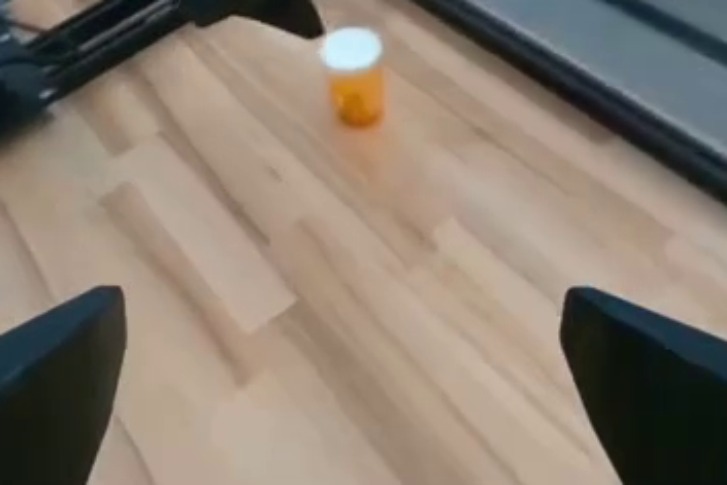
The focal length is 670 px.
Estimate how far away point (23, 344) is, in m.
0.08
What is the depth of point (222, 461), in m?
0.39
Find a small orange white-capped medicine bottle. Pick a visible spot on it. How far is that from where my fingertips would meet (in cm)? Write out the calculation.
Where the fingertips would meet: pixel (352, 312), depth ~ 10.9 cm
Small orange white-capped medicine bottle: pixel (350, 46), depth ~ 48.6 cm
Ahead = object depth - fingertip depth = 48.6 - 10.9 = 37.7 cm
Right of the fingertips ~ 3.5 cm
Down from the fingertips ~ -12.9 cm
Distance = sqrt(ahead**2 + right**2 + down**2) = sqrt(37.7**2 + 3.5**2 + (-12.9)**2) = 40.0 cm
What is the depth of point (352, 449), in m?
0.38
